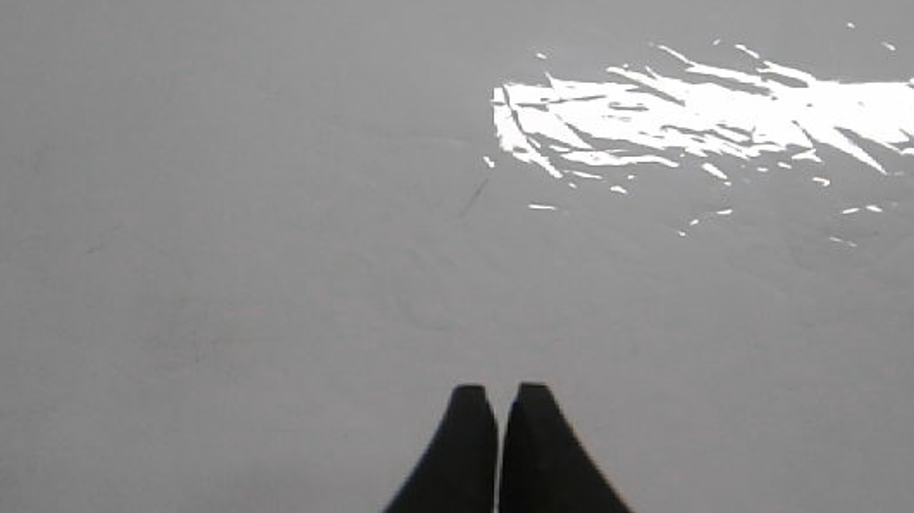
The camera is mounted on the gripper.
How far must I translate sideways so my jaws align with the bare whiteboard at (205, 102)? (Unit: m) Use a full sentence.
Taken left-right from the claw, the bare whiteboard at (205, 102) is located 0.10 m left.
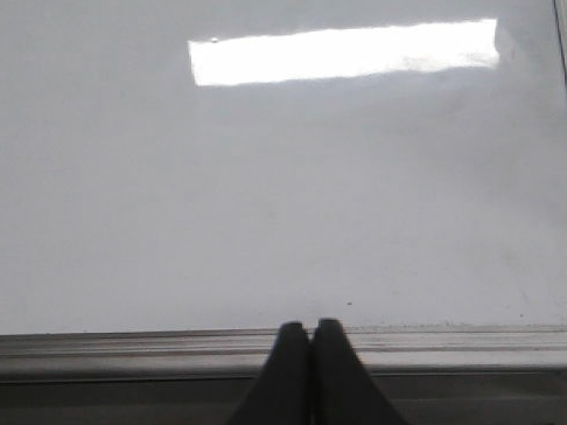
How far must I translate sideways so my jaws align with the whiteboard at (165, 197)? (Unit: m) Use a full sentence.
Taken left-right from the claw, the whiteboard at (165, 197) is located 0.07 m left.
